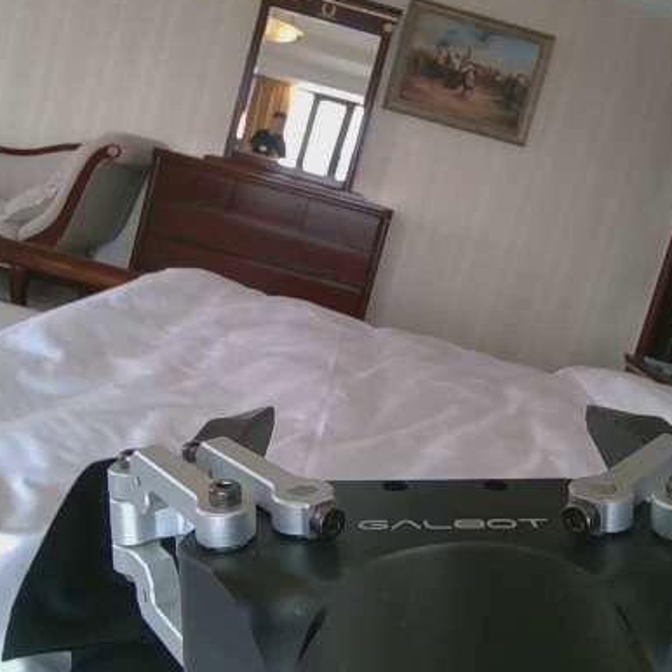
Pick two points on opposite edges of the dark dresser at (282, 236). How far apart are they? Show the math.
True size ≈ 110.7 cm
Edge pixels: (144, 206), (378, 257)
Size in the image = √((378 - 144)² + (257 - 206)²) = 239 px
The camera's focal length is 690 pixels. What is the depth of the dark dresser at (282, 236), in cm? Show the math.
Depth = focal length × true size / size in the image = 690 × 110.7 / 239 = 319.6 cm
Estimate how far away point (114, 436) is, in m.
0.760
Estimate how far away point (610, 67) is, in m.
3.664
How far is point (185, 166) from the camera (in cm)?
317.2
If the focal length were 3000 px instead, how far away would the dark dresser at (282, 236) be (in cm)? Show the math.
Depth = focal length × true size / size in the image = 3000 × 110.7 / 239 = 1389.5 cm
